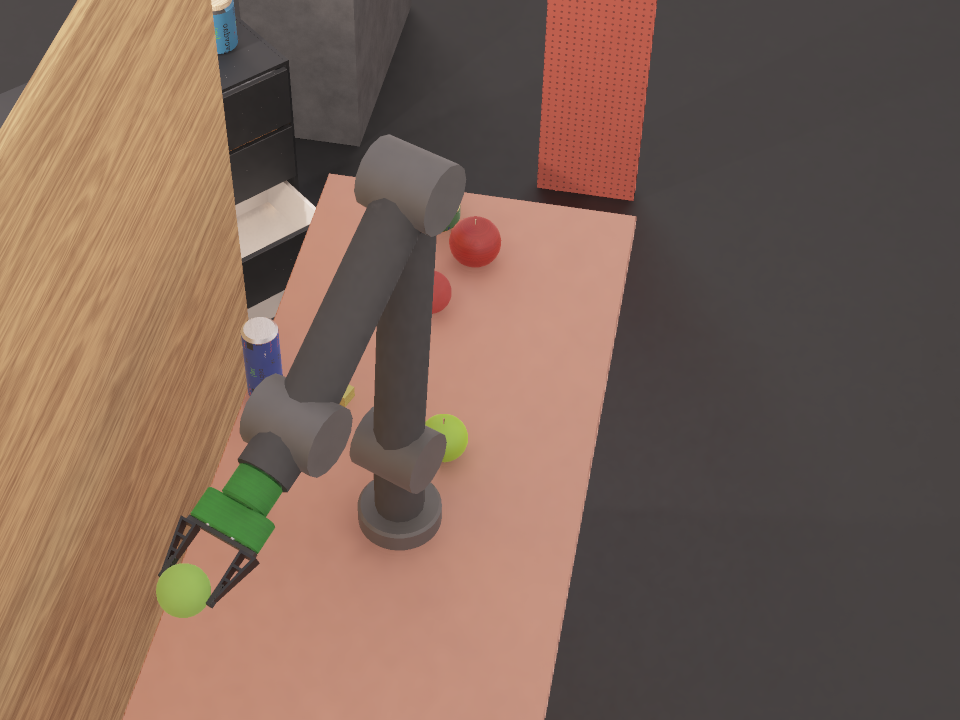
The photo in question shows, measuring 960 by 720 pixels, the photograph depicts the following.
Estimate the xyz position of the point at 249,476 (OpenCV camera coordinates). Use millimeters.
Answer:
(-256, 129, 1869)

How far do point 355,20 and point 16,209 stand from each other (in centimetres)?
213.9

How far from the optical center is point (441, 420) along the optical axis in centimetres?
236.4

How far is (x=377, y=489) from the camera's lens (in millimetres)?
2248

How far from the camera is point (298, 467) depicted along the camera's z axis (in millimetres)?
1893

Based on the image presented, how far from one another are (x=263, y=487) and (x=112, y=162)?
0.64 meters

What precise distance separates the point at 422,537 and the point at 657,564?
4.041 feet

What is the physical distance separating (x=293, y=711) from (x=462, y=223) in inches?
33.79

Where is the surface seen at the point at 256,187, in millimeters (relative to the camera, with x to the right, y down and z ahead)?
(-461, -356, 3478)

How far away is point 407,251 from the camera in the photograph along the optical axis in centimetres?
190.7

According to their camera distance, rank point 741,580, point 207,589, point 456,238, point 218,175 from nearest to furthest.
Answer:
point 207,589 → point 456,238 → point 218,175 → point 741,580

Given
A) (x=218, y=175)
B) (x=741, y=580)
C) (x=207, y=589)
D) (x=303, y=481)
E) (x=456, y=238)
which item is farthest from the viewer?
(x=741, y=580)

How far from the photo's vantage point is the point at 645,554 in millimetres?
3432

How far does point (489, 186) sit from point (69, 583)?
2063 mm

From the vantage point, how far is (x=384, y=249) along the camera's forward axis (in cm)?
188.8

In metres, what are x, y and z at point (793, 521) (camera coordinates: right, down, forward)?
(0.651, 0.335, 3.497)

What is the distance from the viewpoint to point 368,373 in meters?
2.51

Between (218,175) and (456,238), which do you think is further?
(218,175)

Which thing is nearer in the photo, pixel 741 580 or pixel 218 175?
pixel 218 175

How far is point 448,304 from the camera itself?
2.61 metres

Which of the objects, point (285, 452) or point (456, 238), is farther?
point (456, 238)

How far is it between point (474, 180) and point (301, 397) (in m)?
2.38

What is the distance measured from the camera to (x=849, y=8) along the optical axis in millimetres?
4734
